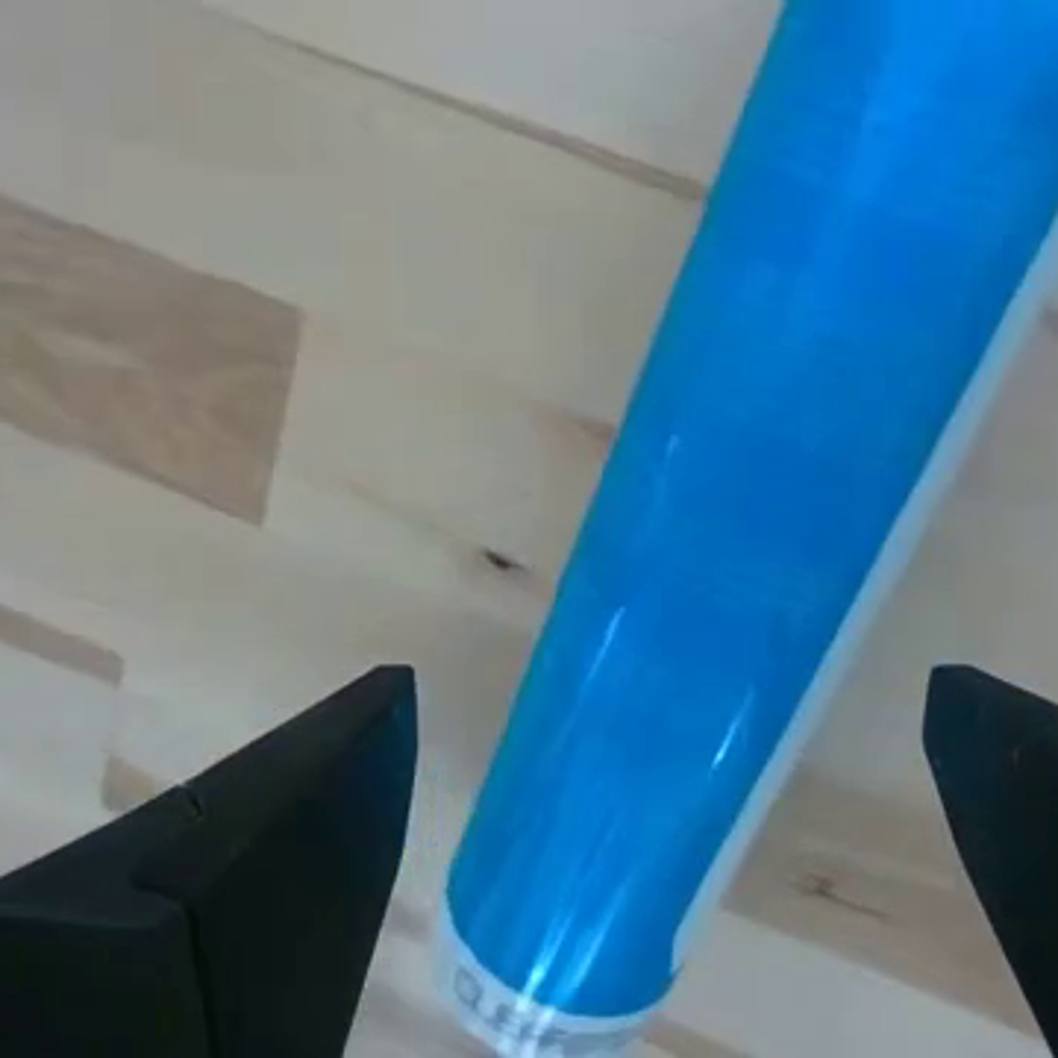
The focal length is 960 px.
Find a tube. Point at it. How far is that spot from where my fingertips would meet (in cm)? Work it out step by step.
Where the fingertips would meet: at (673, 696), depth ≈ 10.9 cm
Tube: at (815, 442), depth ≈ 12.5 cm
Ahead = object depth − fingertip depth = 12.5 − 10.9 = 1.6 cm
Right of the fingertips ≈ 2.0 cm
Down from the fingertips ≈ -3.0 cm
Straight-line distance = √(ahead² + right² + down²) = √(1.6² + 2.0² + (-3.0)²) = 3.9 cm
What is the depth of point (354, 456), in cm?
18.5
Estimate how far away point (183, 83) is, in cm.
16.8
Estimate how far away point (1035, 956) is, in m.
0.085
